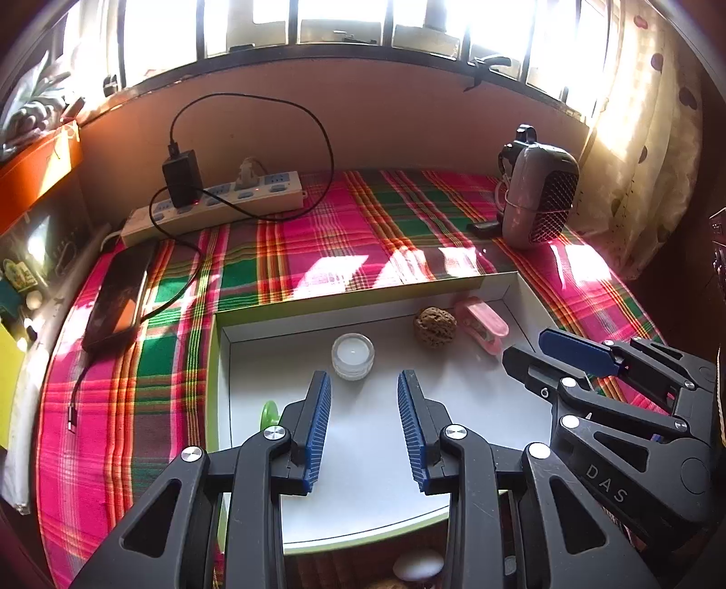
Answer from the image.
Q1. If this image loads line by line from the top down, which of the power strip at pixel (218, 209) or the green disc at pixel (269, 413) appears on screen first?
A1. the power strip

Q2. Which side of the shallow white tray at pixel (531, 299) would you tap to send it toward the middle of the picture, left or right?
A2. right

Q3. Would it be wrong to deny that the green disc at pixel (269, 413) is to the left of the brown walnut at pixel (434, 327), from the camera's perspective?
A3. yes

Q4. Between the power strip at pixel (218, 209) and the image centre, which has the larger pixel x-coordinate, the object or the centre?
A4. the centre

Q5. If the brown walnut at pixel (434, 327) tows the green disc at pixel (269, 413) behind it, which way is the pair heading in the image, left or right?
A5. right

